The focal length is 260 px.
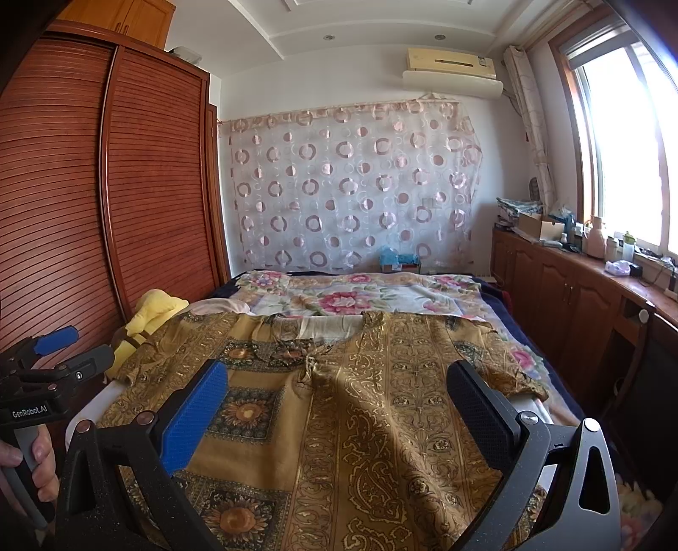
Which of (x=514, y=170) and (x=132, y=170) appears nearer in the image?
(x=132, y=170)

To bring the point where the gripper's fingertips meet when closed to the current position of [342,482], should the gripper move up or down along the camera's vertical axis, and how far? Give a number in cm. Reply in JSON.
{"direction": "down", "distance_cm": 13.8}

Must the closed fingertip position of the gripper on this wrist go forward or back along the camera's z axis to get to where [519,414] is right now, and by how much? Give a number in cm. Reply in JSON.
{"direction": "back", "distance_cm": 6.7}

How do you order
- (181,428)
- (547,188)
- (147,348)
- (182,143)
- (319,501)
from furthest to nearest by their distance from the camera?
1. (547,188)
2. (182,143)
3. (147,348)
4. (319,501)
5. (181,428)

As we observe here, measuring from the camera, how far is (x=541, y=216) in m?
1.350

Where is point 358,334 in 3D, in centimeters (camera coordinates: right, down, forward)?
(3.5, 7.8, 44.5)

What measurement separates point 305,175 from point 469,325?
1898mm

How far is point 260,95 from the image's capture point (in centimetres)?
176.9

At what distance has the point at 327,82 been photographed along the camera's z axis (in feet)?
5.501

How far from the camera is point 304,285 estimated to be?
4.771ft

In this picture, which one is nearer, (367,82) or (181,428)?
(181,428)

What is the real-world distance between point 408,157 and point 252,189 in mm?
1320

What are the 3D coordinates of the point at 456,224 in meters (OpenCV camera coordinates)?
(0.946, -0.520, 1.905)

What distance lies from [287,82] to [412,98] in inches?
41.68

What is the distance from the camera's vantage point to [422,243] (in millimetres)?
2030

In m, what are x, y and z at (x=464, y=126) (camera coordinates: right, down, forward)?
(1.018, -1.303, 1.629)

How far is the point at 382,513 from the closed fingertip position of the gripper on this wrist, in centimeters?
15.1

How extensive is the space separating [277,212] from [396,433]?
2129 mm

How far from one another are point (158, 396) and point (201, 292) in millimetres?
1084

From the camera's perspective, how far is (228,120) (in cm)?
186.3

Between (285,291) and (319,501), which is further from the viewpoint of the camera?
(285,291)

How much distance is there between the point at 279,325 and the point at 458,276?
1259 millimetres

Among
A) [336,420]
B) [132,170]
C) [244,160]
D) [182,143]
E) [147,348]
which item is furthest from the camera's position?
[244,160]

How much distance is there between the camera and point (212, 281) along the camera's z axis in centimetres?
137.2

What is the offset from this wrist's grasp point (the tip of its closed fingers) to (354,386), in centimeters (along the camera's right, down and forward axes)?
(1.9, 8.1, 17.3)

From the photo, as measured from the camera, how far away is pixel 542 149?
127.3 cm

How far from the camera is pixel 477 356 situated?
0.346 m
